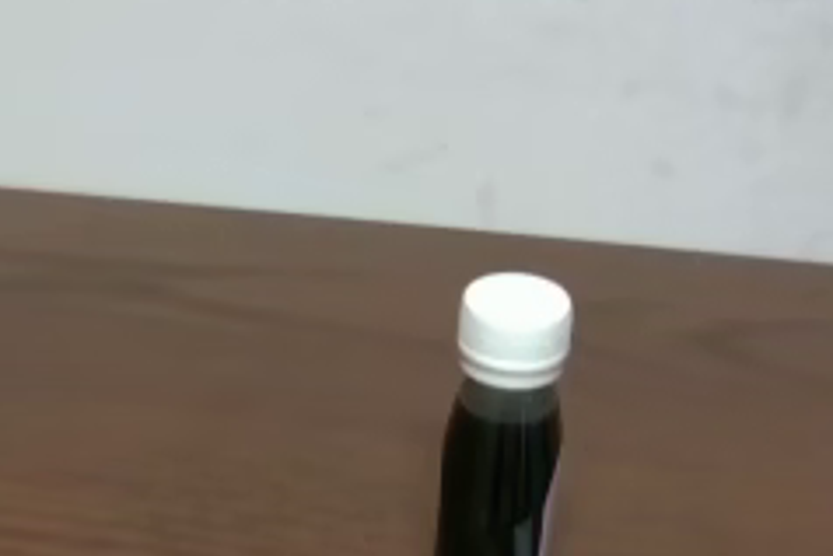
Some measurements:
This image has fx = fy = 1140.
- Camera distance of the white cap at (516, 319)? Report lengths in millimeters. Tell me briefly.
- Depth: 297 millimeters.
- How wide does the white cap at (516, 319) measure? Report lengths in millimeters. Tell me briefly.
- I'd say 28 millimeters.
